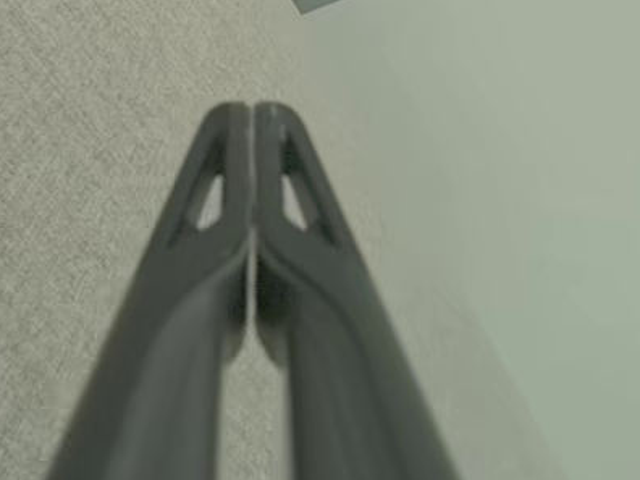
Input: which is deeper the spot at (487, 225) or the spot at (509, 50)
Output: spot at (487, 225)
Input: How far back from the lens is the spot at (637, 44), in centimetres? Digits only.
Output: 77.0
Input: Let me know the depth of the spot at (517, 12). Give it in centimetres. Digits only.
Output: 75.4
Input: Can you estimate how far the spot at (509, 50) is from the spot at (395, 60), in centimetres? Digits only.
Output: 11.2
Input: I'm trying to figure out if the spot at (626, 134) or the spot at (73, 225) is closer to the camera. Which?
Output: spot at (73, 225)
